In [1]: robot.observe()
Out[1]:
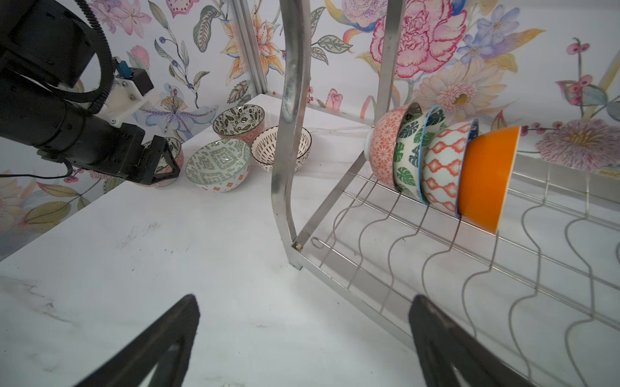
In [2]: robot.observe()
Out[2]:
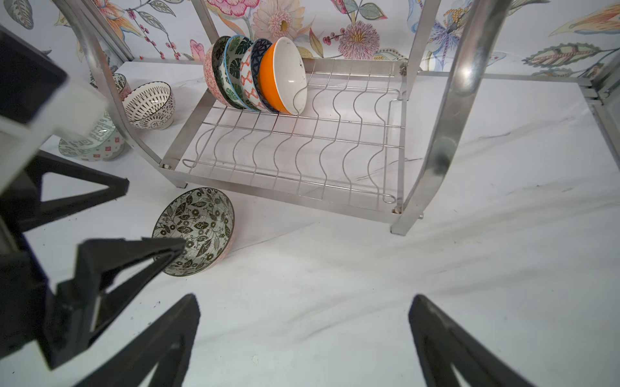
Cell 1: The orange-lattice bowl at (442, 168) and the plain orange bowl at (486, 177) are 39 mm apart.
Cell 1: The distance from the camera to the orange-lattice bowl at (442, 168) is 242 mm.
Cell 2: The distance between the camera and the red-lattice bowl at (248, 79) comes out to 347 mm.
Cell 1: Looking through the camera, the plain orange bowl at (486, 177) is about 223 mm away.
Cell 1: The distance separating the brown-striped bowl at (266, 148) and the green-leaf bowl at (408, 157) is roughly 270 mm.
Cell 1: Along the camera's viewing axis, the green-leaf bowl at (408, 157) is 260 mm out.
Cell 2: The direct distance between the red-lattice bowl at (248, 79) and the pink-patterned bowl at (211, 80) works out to 69 mm.
